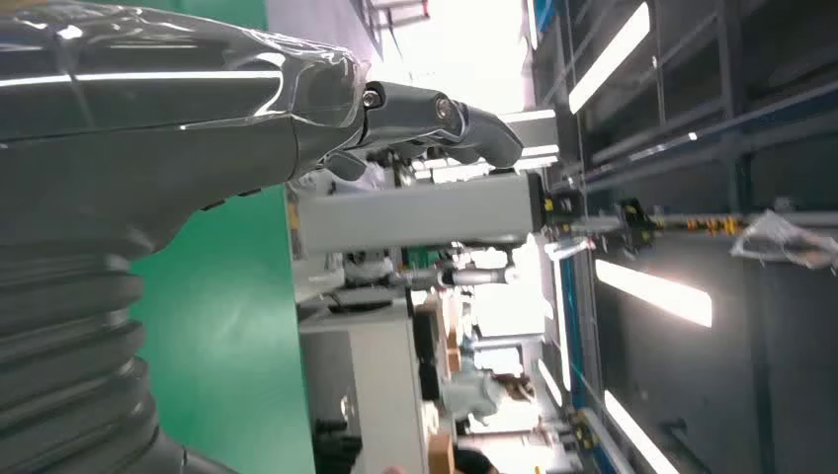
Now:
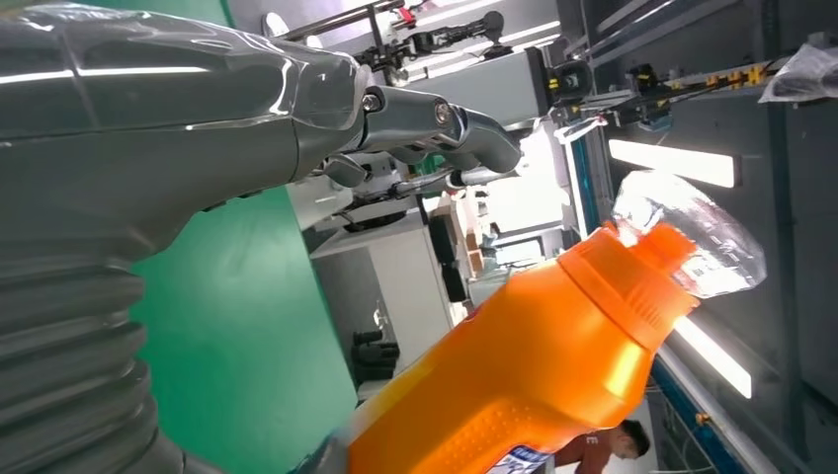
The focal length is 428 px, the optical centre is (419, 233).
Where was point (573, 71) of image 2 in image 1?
[567, 196]
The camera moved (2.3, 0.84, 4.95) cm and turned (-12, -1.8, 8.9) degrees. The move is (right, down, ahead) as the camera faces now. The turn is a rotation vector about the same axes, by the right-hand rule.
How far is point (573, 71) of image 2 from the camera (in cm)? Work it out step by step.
In image 1: (567, 196)
Lens distortion: small
Without the rotation = (567, 196) rotated by (12, 1.8, -8.9) degrees = (574, 77)
Shift in y = 77 - 71 = 6 px, too small to triangulate
Depth: about 149.5 cm
